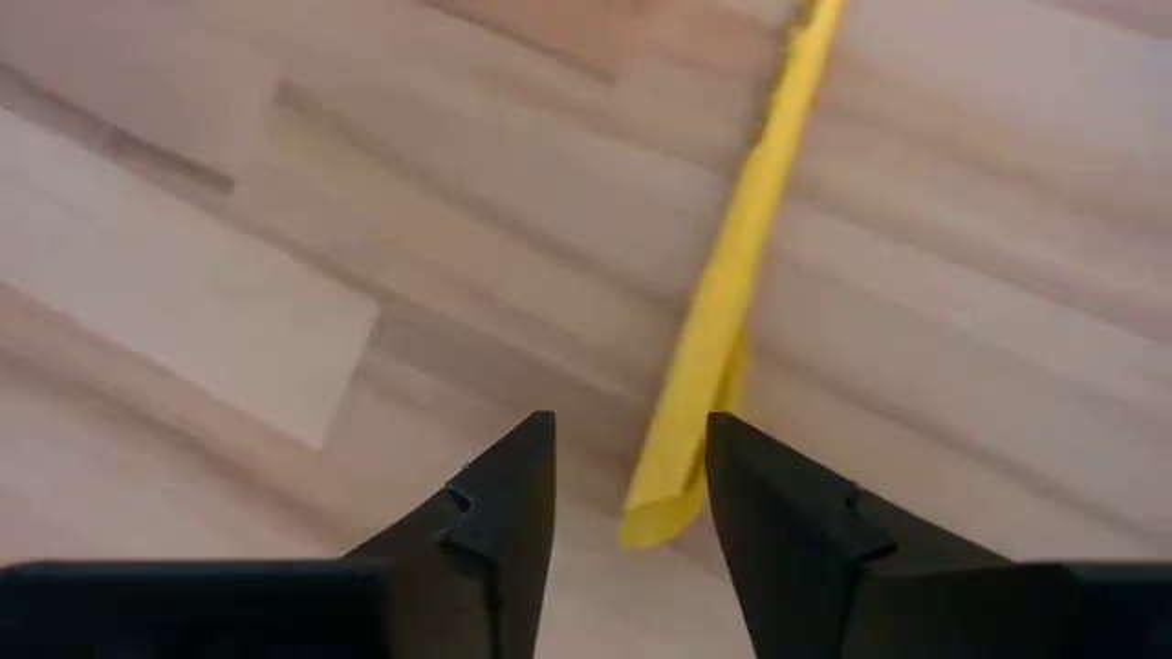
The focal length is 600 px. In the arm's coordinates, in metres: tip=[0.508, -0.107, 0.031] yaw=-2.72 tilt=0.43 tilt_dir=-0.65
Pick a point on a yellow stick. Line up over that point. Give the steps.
Yellow stick: at (705, 374)
Spot straight below the gripper: (649, 420)
Offset right in the picture ≈ 0.012 m
Offset up in the picture ≈ 0.010 m
Picture right, in the arm's axes = (cos(yaw), sin(yaw)) = (cos(-2.72), sin(-2.72)) = (-0.912, -0.409)
Picture up, in the arm's axes = (-sin(yaw), cos(yaw)) = (0.409, -0.912)
Move = offset right * picture right + offset up * picture up = 0.012 * (-0.912, -0.409) + 0.010 * (0.409, -0.912) = (-0.007, -0.014) m
Target = tip + move = (0.508, -0.107) + (-0.007, -0.014) = (0.501, -0.121) m
Distance to move = sqrt((-0.007)^2 + (-0.014)^2) = 0.016 m
Lined up to begin with (within 0.02 m)? 0.016 < 0.02, so yes
